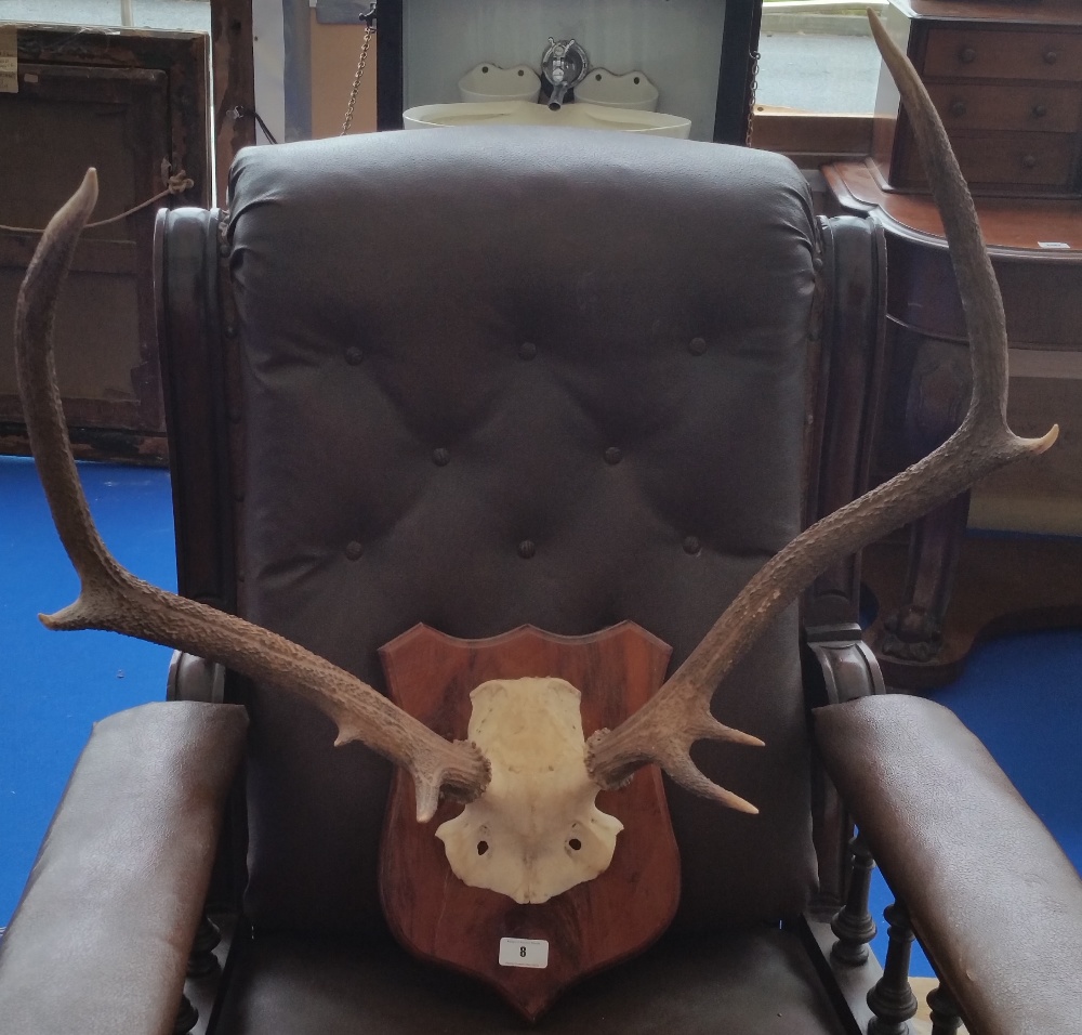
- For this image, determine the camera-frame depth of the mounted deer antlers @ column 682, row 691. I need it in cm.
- 150.9 centimetres.
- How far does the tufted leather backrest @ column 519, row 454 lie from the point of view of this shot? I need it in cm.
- 171.2 centimetres.
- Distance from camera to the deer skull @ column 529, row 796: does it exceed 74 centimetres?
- Yes.
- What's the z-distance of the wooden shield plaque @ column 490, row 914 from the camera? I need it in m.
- 1.641 metres.
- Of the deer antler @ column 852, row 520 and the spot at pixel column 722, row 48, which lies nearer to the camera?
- The deer antler @ column 852, row 520.
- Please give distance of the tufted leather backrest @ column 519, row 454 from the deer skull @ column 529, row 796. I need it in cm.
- 32.8 centimetres.
